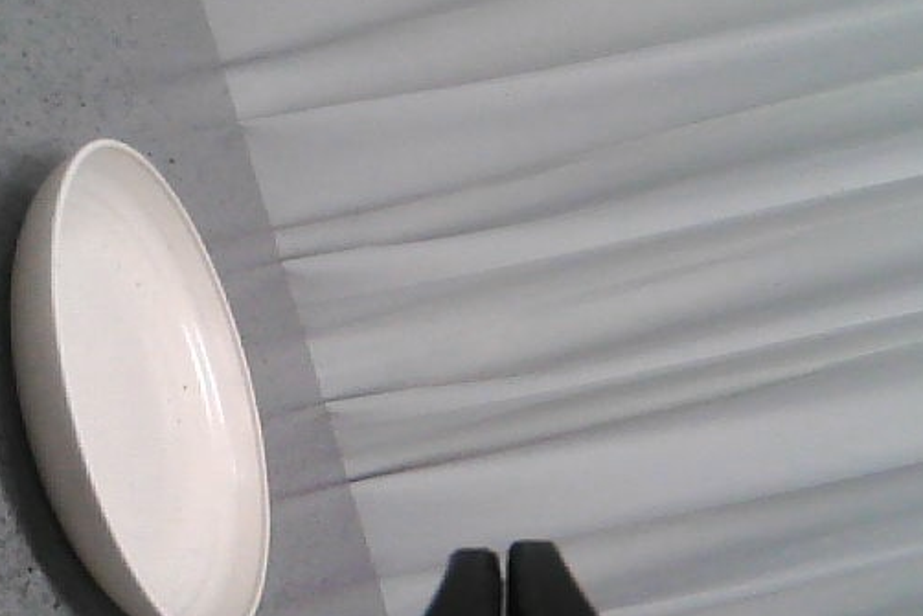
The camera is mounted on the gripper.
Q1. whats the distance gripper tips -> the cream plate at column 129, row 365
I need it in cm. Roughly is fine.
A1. 29 cm.

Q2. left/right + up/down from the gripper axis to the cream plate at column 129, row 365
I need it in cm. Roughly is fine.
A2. Left: 14 cm, down: 6 cm.

